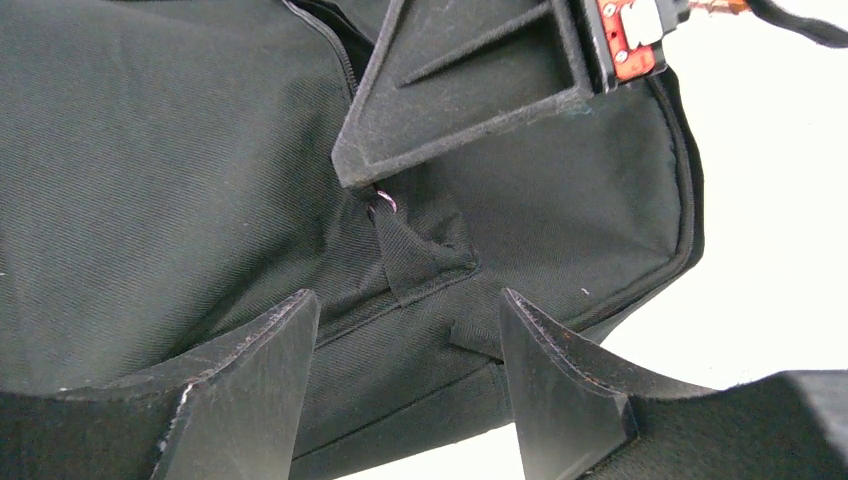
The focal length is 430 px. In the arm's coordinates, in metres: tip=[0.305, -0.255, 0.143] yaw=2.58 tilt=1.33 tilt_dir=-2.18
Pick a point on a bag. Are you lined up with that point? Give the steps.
Bag: at (181, 214)
Going straight down, the gripper lands at: (392, 332)
Error right in the picture ≈ -0.091 m
Error up in the picture ≈ 0.042 m
Picture right, in the arm's axes = (cos(yaw), sin(yaw)) = (cos(2.58), sin(2.58)) = (-0.846, 0.533)
Picture up, in the arm's axes = (-sin(yaw), cos(yaw)) = (-0.533, -0.846)
Move = error right × picture right + error up × picture up = -0.091 × (-0.846, 0.533) + 0.042 × (-0.533, -0.846) = (0.055, -0.084) m
New position = tip + move = (0.305, -0.255) + (0.055, -0.084) = (0.360, -0.339) m
Length of the move = √(0.055² + (-0.084)²) = 0.100 m
Lined up (within 0.02 m)? 0.100 ≥ 0.02, so no
